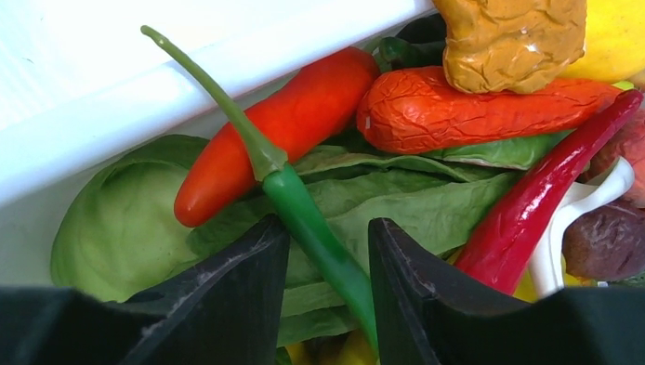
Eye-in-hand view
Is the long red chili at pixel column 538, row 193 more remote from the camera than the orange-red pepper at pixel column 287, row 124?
Yes
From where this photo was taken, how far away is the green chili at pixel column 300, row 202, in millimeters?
127 millimeters
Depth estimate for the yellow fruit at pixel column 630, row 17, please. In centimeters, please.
17.6 centimeters
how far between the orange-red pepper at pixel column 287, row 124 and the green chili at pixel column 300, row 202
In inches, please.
1.3 inches
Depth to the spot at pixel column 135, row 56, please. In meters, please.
0.230 meters
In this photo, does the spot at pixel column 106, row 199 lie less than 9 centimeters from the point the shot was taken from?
No
